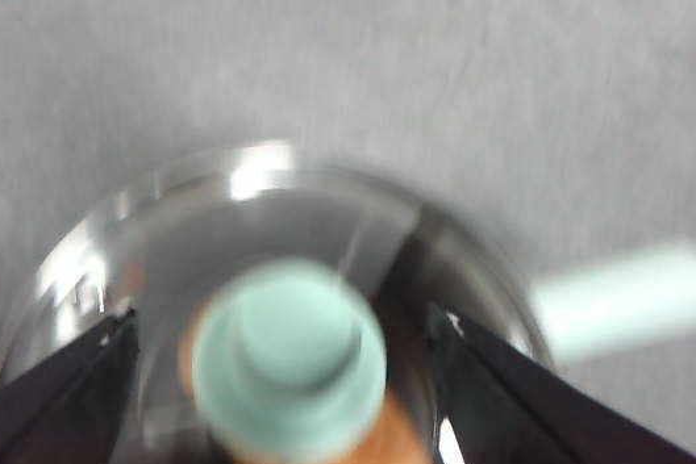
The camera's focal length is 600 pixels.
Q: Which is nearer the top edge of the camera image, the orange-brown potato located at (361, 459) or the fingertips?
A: The fingertips.
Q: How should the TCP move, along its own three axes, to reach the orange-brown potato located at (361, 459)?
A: Right: 2.1 cm, down: 6.5 cm, forward: 2.8 cm.
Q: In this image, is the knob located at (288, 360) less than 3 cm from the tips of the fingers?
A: Yes.
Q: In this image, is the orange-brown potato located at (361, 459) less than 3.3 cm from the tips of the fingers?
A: No.
